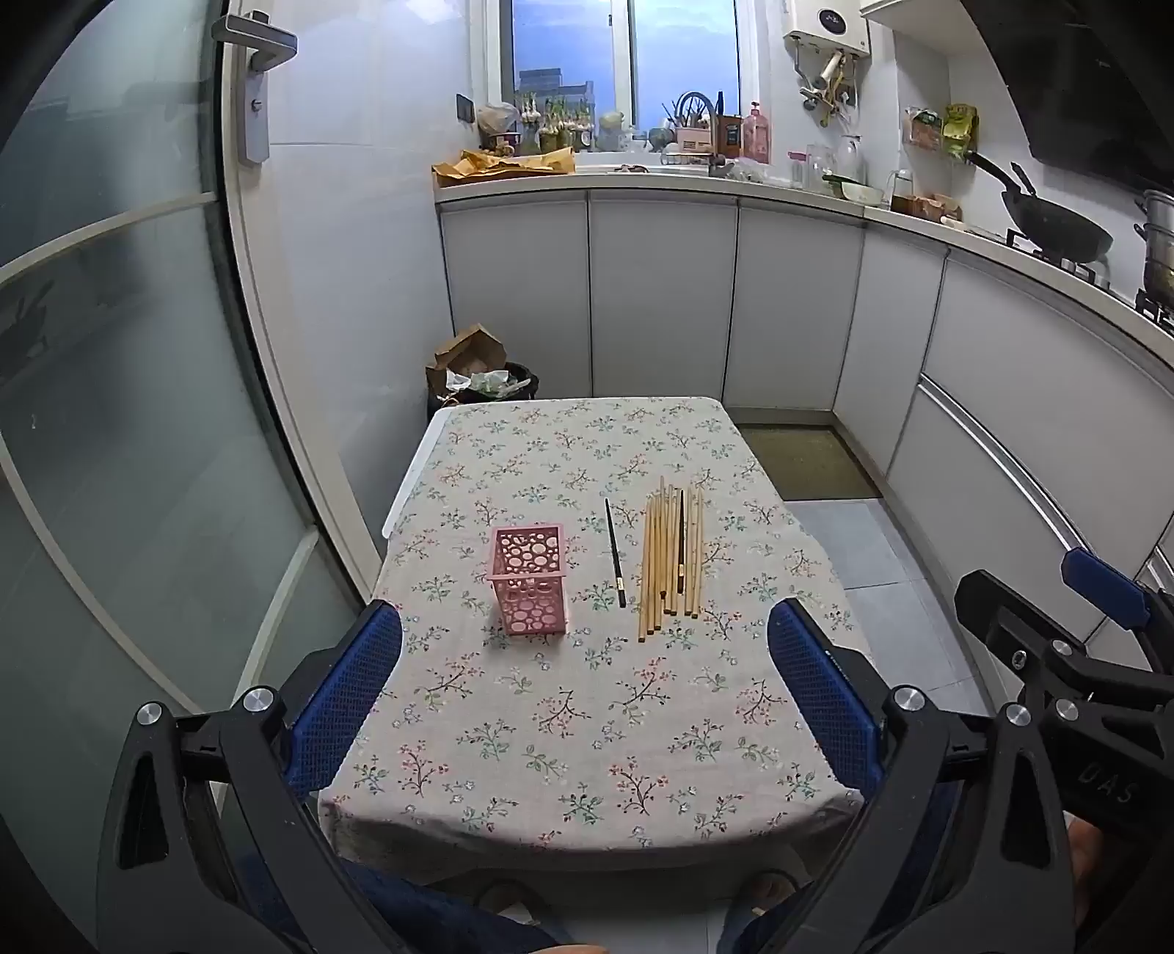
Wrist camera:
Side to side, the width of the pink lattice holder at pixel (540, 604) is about 3 inches.
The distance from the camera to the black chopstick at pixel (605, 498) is 27 inches.
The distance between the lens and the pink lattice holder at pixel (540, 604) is 18 inches.
